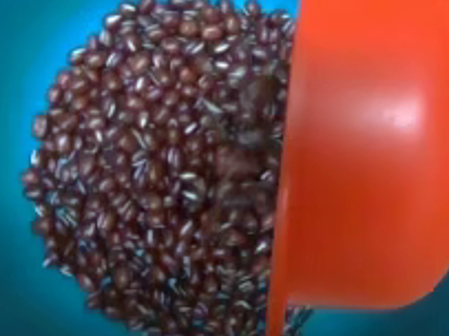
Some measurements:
> Which is more close to camera, point (427,328) or point (189,188)?
point (427,328)
> If I'm looking through this camera, how far away is point (131,67) (centimetres)? Leave out the unit.
24.8
> What is the depth value of point (147,186) (centimetres)? Leave out the unit.
24.5
> Camera-to-point (91,53) range (centimetres)? Leave out the unit.
25.0
> How far away does point (49,324) sit from the point where this was shot (centimetres)? Leave out the unit.
23.5
> Would point (157,3) be more than 20 cm from the camera in this shot?
Yes.
